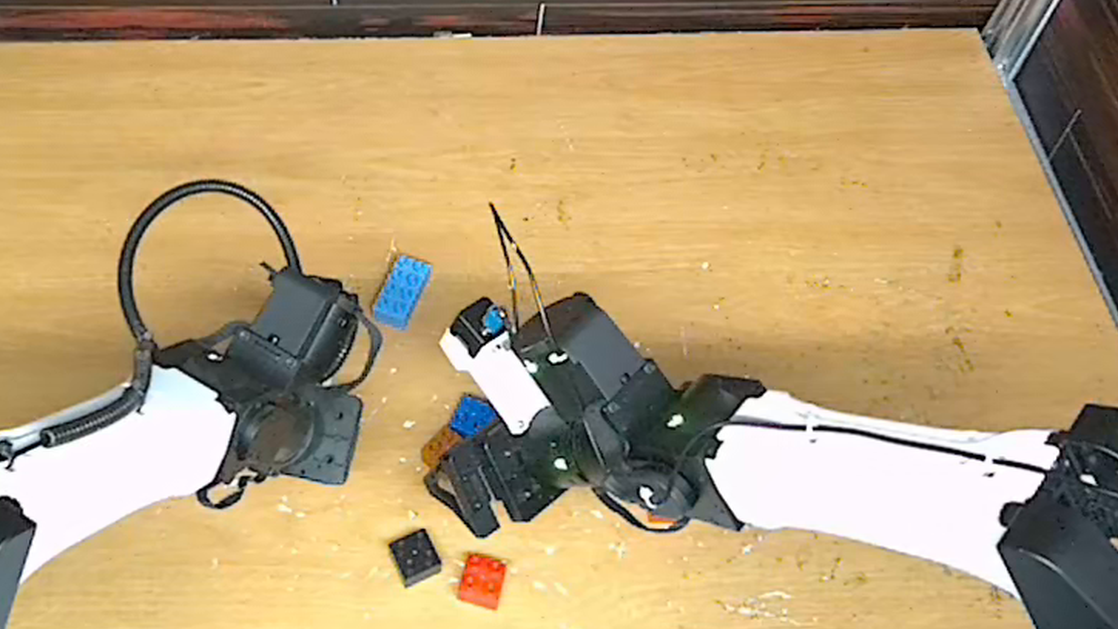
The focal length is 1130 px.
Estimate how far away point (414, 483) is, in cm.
92.4
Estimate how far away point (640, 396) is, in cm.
70.0
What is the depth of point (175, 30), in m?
1.239
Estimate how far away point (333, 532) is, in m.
0.902
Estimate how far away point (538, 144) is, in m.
1.148
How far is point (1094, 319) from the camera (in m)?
1.025
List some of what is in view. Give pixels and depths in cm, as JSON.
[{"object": "black lego brick", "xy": [412, 554], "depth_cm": 87.1}, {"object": "red orange lego brick", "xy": [481, 581], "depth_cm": 85.7}]
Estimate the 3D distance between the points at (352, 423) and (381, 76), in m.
0.485
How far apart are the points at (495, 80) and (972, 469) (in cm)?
74.4
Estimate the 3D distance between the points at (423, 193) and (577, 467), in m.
0.421
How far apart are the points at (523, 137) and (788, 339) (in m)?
0.323
